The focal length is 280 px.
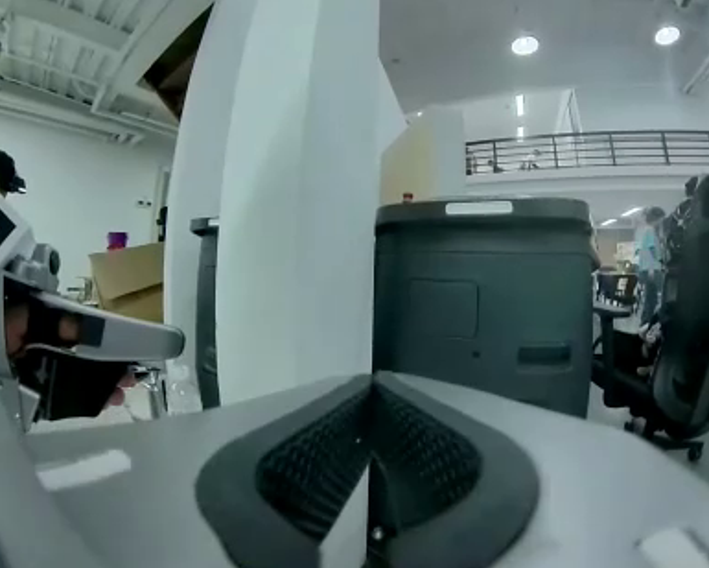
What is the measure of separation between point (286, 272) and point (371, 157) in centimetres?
31.3

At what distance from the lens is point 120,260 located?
45.92 inches

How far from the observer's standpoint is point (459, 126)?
1.520m

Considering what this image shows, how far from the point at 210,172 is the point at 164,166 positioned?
115.88 inches

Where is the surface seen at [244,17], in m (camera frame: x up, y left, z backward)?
(1.435, 0.657, -1.067)

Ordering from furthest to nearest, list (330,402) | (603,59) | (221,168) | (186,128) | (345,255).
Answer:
1. (603,59)
2. (221,168)
3. (186,128)
4. (345,255)
5. (330,402)

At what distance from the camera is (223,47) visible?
1036mm

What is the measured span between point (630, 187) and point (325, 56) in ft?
20.803

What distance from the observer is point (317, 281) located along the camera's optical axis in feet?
1.411

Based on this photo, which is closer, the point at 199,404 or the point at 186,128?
the point at 199,404

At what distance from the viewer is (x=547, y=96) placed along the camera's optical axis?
4.083m

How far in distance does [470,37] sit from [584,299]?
5.362m

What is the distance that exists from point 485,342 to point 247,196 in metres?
0.534

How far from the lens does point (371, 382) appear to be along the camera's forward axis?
11.0 cm

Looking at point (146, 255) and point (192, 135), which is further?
point (146, 255)

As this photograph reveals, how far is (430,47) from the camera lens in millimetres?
3811

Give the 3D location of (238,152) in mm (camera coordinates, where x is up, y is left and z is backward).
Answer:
(231, 215, -449)

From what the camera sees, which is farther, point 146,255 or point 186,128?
point 146,255

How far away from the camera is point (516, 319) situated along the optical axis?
0.518m

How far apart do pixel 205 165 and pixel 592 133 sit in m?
6.436

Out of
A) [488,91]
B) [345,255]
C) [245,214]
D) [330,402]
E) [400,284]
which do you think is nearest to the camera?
[330,402]

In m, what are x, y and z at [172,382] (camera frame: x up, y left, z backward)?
(-0.187, 0.328, -0.460)

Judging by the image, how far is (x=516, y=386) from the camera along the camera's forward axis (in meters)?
0.525
